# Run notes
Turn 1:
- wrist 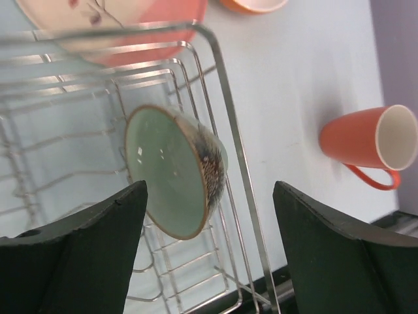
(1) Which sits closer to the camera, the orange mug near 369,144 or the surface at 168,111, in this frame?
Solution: The surface at 168,111.
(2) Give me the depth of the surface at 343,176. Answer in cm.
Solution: 42 centimetres.
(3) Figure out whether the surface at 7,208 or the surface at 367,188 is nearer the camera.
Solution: The surface at 7,208.
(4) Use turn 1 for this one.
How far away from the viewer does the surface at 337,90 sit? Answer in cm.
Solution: 41 centimetres.
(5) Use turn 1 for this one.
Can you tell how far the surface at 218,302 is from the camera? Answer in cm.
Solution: 35 centimetres.
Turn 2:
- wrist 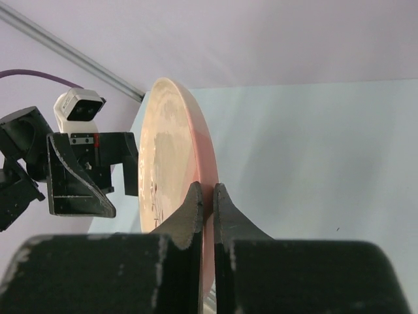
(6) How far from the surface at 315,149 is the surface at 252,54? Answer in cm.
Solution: 19 centimetres.
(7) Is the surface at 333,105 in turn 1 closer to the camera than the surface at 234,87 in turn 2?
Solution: Yes.
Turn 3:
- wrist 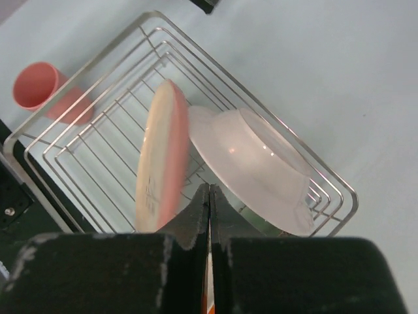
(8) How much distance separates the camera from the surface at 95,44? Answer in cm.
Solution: 51 centimetres.
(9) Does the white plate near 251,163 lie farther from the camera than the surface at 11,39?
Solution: No.
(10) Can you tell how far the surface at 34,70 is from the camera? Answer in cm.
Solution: 40 centimetres.
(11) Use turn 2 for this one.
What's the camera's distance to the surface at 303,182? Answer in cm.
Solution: 41 centimetres.
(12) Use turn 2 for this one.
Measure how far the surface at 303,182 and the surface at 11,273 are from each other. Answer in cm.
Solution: 42 centimetres.
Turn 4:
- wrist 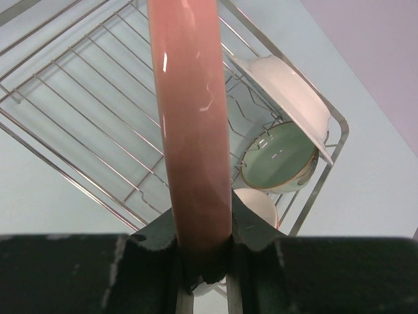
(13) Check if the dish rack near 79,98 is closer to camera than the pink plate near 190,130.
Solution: No.
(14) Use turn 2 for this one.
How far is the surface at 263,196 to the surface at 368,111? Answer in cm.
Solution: 21 centimetres.
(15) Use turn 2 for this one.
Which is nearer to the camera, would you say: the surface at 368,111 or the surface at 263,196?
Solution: The surface at 368,111.
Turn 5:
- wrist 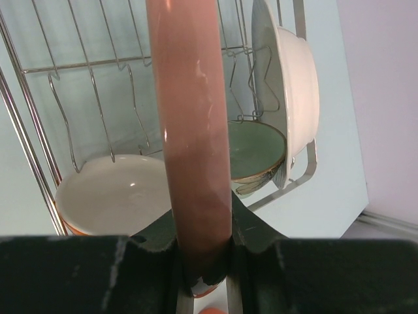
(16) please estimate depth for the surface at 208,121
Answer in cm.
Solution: 7 centimetres.
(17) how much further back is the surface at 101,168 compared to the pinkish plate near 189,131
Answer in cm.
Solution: 20 centimetres.
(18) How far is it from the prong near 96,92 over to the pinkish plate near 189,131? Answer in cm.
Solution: 27 centimetres.
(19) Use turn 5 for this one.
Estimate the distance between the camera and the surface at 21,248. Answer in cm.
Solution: 3 centimetres.
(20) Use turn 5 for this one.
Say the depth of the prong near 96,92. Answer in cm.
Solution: 29 centimetres.
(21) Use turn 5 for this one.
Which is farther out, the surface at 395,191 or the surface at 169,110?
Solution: The surface at 395,191.
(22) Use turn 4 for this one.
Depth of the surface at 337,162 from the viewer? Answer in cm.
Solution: 51 centimetres.
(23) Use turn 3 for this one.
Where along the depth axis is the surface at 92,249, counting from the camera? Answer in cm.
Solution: 3 centimetres.
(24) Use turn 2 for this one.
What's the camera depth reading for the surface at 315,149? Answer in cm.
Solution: 42 centimetres.
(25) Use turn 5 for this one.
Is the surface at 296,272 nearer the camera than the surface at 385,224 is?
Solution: Yes.
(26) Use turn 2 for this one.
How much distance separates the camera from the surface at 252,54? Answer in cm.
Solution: 42 centimetres.
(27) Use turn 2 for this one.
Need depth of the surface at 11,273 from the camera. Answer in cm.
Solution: 3 centimetres.
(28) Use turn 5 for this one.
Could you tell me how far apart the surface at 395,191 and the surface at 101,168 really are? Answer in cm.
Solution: 65 centimetres.
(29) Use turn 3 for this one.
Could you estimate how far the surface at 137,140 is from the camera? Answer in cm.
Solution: 47 centimetres.
